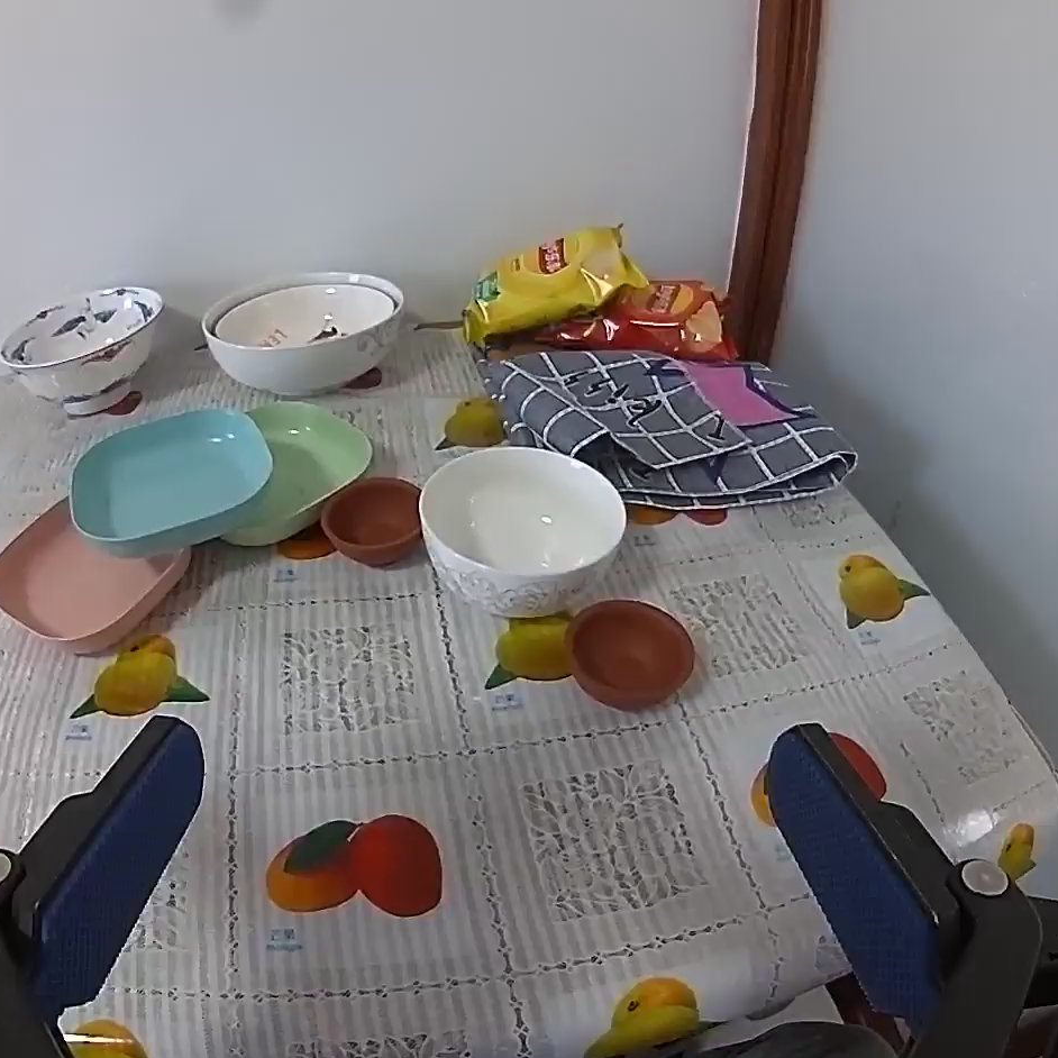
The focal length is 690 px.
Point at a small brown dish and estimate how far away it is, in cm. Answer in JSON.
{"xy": [630, 650], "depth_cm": 38.7}
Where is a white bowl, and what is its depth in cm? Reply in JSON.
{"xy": [518, 529], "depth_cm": 45.1}
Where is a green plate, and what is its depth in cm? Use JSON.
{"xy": [318, 453], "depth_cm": 54.7}
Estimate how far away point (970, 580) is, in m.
0.519
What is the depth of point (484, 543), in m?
0.446
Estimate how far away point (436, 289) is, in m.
0.753
